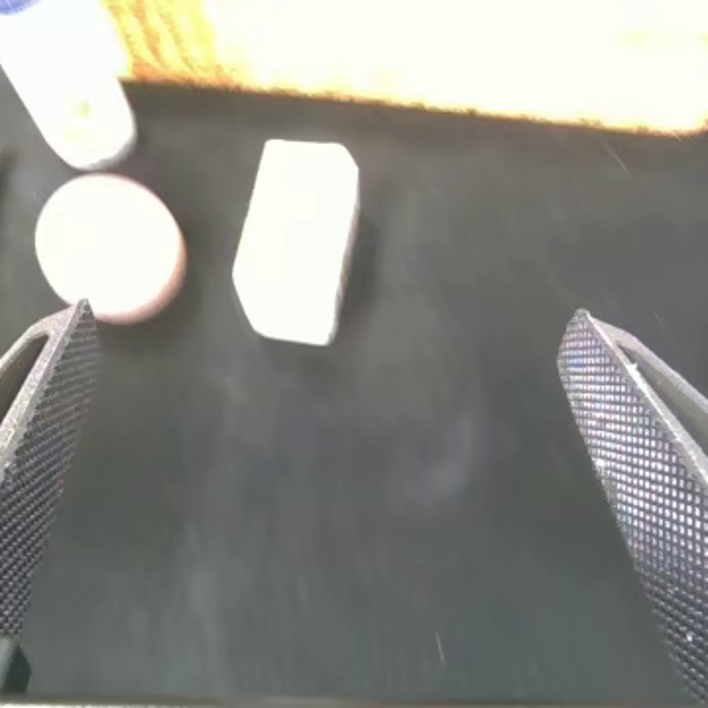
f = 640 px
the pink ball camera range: 29.5 cm
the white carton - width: 5.1 cm
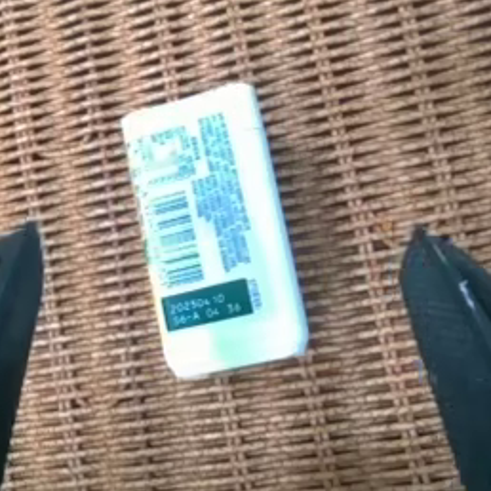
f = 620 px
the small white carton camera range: 17.7 cm
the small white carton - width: 4.1 cm
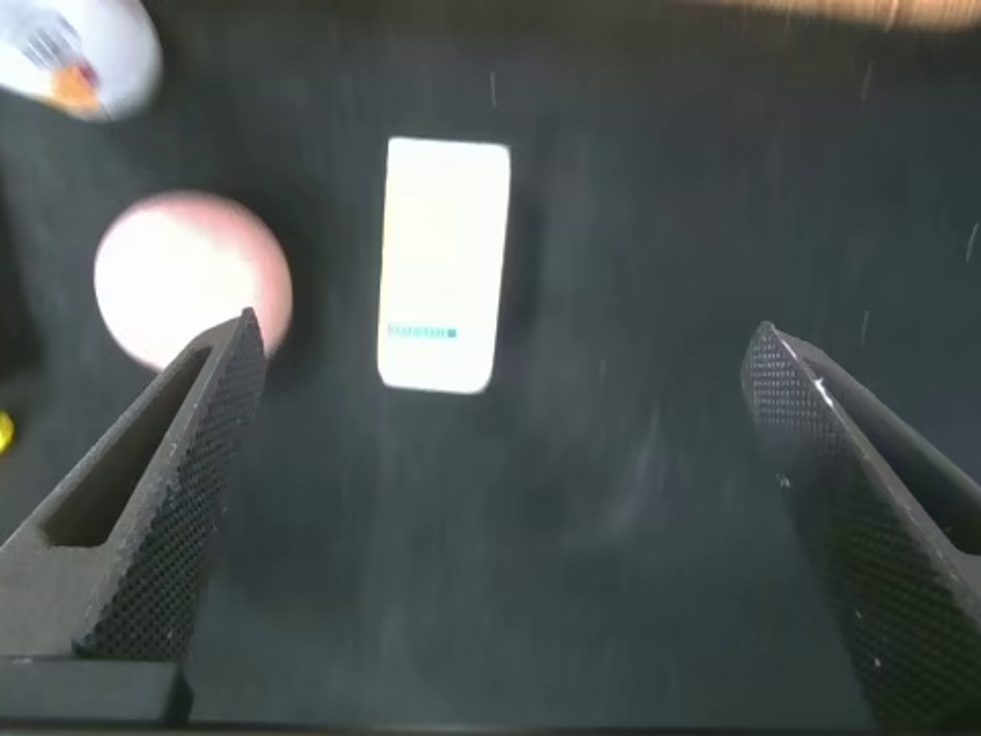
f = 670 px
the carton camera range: 22.5 cm
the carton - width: 4.0 cm
